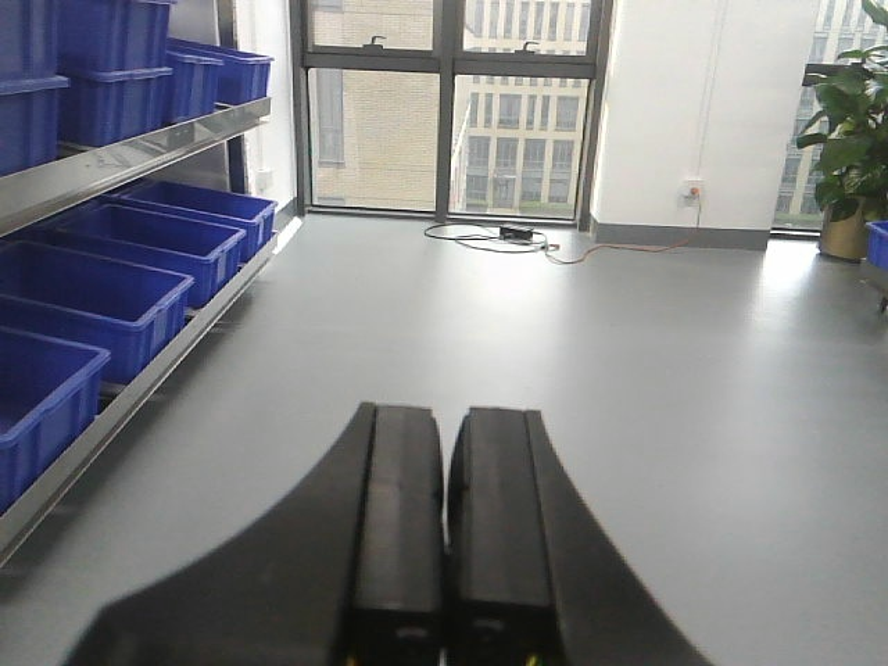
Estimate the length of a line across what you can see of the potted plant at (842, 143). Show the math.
Actual span ≈ 102.8 cm
Endpoints: (842, 53), (842, 257)
Apparent span = 257 - 53 = 204 px
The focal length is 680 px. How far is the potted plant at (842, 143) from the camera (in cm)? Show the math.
Depth = focal length × actual span / apparent span = 680 × 102.8 / 204 = 342.7 cm
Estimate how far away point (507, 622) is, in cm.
8.2
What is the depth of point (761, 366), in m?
2.245
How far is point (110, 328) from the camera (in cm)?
146.5
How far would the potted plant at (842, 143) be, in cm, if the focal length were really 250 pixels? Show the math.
Depth = focal length × actual span / apparent span = 250 × 102.8 / 204 = 126.0 cm
